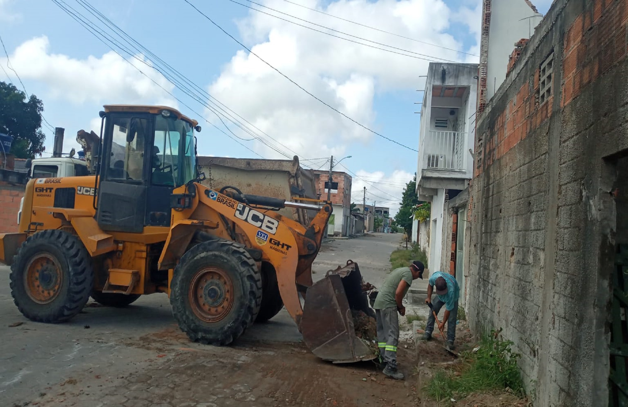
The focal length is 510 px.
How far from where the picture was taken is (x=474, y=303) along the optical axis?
8156mm

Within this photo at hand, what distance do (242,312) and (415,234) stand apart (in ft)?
116

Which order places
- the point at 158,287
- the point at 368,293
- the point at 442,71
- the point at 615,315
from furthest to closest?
1. the point at 442,71
2. the point at 368,293
3. the point at 158,287
4. the point at 615,315

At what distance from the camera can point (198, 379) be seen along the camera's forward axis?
18.4 feet

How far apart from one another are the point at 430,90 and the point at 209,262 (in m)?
10.2

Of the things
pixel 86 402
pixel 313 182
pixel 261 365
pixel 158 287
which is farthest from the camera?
pixel 313 182

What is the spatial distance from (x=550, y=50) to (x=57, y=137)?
40.9ft

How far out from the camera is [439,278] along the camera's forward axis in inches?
304

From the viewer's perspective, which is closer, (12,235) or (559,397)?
(559,397)

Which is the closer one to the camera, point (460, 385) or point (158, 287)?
point (460, 385)

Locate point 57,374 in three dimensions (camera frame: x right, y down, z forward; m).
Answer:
(-2.77, 1.85, 5.48)

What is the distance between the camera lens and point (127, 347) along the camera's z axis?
265 inches

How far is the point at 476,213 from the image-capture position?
8453 mm

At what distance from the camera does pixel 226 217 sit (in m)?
7.95

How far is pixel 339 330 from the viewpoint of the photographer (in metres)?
6.46

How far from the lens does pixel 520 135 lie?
5965mm

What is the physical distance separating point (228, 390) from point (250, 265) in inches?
78.7

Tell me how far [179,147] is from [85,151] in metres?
2.50

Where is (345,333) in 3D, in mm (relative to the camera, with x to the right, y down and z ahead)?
(397, 1657, 6449)

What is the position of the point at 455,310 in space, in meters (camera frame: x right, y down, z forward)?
(2.15, 1.61, 7.68)

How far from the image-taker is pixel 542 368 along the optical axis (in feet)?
14.5

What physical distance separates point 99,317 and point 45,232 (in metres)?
1.72

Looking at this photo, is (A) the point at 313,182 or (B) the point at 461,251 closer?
(B) the point at 461,251
